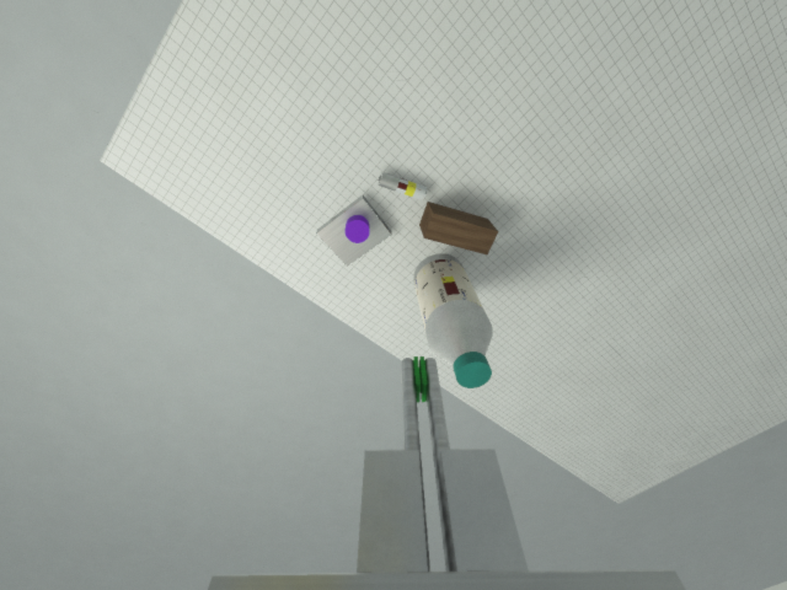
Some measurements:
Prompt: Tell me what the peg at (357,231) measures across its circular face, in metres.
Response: 0.026

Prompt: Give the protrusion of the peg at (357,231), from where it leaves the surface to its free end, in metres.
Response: 0.015

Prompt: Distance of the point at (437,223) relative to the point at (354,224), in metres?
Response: 0.085

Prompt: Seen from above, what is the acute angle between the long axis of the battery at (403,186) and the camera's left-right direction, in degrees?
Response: 20

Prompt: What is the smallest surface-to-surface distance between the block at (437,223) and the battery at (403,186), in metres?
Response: 0.008

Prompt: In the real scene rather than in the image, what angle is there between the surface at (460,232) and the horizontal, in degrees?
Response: 0

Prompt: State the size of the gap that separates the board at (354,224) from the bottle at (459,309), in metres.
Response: 0.053

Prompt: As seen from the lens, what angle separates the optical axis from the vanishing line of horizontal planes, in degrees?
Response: 58

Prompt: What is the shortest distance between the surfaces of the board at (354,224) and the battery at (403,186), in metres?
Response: 0.020

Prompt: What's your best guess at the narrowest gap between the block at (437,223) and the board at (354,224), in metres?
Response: 0.032

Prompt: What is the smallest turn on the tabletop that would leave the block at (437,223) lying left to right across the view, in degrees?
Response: 17

